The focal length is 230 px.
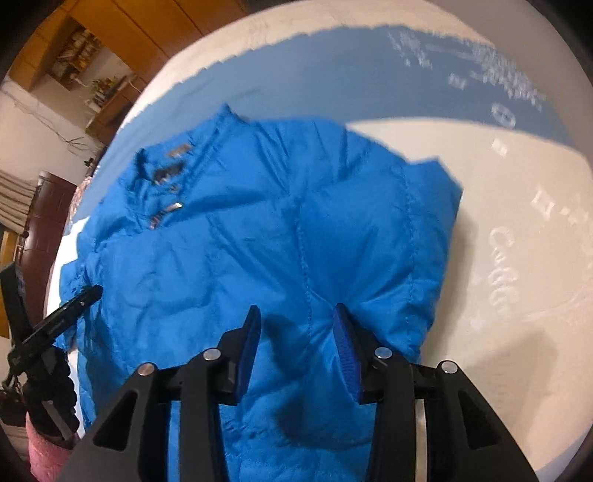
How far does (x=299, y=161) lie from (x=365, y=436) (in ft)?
0.61

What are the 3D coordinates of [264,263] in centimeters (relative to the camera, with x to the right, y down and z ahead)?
(-2.1, 0.6, 13.9)

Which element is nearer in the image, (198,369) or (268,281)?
(198,369)

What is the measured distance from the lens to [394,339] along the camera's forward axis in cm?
9.3

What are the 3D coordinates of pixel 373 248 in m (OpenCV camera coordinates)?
(0.036, -0.002, 0.106)

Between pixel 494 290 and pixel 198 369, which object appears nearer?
pixel 198 369

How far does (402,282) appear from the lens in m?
0.10

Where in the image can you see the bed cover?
(500, 223)

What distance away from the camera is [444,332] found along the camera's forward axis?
0.380 ft

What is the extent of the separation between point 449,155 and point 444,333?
5.30 inches

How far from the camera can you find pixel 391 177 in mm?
111

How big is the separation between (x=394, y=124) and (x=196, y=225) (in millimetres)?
188

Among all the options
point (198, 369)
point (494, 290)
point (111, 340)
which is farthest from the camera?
point (111, 340)

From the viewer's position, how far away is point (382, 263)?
10.3 cm

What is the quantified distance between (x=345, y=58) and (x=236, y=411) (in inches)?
15.20

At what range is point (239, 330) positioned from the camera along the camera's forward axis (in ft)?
0.32

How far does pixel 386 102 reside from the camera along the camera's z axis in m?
0.18

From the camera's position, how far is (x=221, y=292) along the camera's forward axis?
0.15 metres
